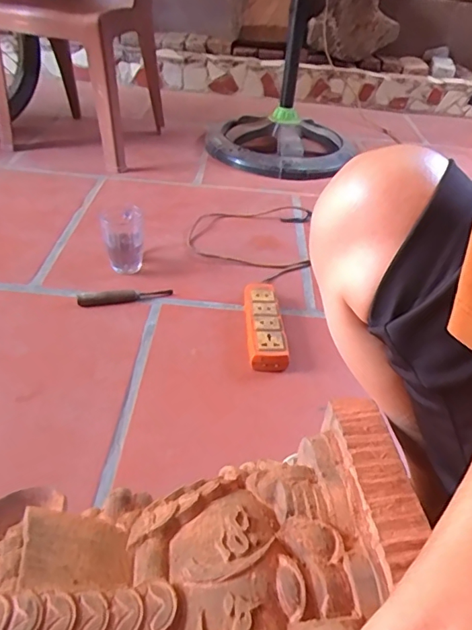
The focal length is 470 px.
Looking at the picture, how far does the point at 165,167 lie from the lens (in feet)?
4.519

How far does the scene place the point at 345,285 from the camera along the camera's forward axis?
0.337m

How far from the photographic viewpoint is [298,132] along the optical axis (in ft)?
4.704

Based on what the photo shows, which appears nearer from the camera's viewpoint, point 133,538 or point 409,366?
point 409,366

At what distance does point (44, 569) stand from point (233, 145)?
1293 mm

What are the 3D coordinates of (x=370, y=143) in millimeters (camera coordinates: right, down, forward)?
(491, -629, 1730)

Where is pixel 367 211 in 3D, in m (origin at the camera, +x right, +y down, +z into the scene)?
(0.085, -0.068, 0.307)

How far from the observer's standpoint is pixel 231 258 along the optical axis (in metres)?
1.008

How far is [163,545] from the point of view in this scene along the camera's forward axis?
0.342 m

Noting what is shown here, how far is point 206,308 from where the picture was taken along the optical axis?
0.864m

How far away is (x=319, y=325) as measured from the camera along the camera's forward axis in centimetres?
83.4

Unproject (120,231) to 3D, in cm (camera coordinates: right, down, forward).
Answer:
(-21.7, -15.8, 89.0)

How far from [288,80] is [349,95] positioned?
0.614 metres

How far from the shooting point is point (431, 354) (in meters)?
0.306

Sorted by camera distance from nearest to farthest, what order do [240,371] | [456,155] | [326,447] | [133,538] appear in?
[133,538] < [326,447] < [240,371] < [456,155]

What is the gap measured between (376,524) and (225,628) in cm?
12.4

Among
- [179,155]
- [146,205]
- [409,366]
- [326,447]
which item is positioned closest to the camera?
[409,366]

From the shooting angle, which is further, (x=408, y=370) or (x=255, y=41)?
(x=255, y=41)

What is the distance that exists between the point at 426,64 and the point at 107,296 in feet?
6.142

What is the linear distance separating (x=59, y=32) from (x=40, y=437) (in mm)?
1083

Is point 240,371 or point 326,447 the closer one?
point 326,447

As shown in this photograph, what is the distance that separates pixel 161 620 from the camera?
293 millimetres

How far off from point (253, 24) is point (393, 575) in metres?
2.099
